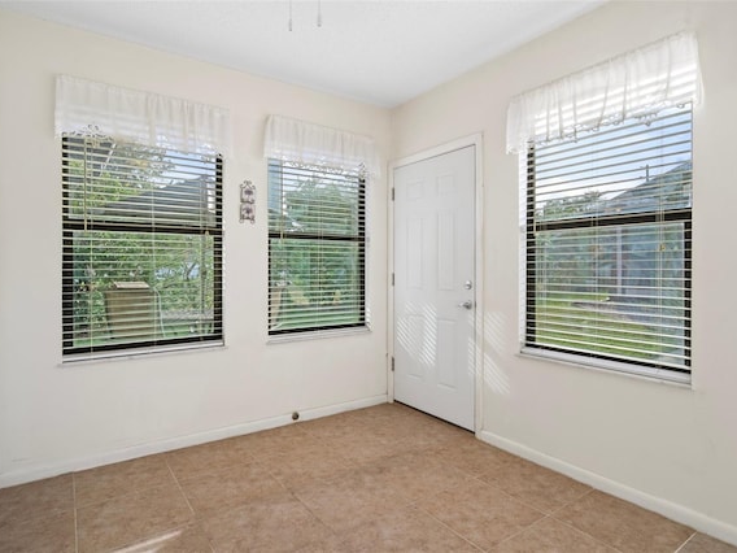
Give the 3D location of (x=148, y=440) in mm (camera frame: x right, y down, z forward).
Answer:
(-1455, 1087, 3004)

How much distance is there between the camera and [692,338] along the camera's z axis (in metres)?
2.15

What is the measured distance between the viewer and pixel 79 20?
8.79 feet

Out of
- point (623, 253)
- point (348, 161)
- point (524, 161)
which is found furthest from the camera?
point (348, 161)

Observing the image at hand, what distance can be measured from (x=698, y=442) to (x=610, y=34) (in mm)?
2165

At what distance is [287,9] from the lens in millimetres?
2575

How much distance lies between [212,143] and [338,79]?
110 cm

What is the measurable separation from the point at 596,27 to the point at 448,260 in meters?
1.76

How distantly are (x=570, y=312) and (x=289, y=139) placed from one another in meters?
2.38

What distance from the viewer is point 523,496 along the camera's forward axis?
7.96 ft

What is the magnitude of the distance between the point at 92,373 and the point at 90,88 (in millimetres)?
1748

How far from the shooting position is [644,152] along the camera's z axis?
236 centimetres

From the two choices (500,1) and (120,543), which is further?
(500,1)

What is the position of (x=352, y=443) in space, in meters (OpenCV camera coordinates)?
(-0.11, 1.18, 3.19)

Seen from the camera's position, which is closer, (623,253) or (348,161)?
(623,253)

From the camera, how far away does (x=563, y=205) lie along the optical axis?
2740 mm

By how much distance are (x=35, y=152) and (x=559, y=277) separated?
10.5 feet

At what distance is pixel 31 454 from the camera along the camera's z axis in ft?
8.69

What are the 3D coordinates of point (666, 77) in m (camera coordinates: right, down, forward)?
(1.47, -0.98, 2.20)

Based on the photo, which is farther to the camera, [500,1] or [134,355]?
[134,355]

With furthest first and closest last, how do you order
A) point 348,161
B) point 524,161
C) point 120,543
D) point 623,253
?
point 348,161, point 524,161, point 623,253, point 120,543

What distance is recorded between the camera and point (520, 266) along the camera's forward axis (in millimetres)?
2974

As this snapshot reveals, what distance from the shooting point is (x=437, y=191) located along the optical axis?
143 inches
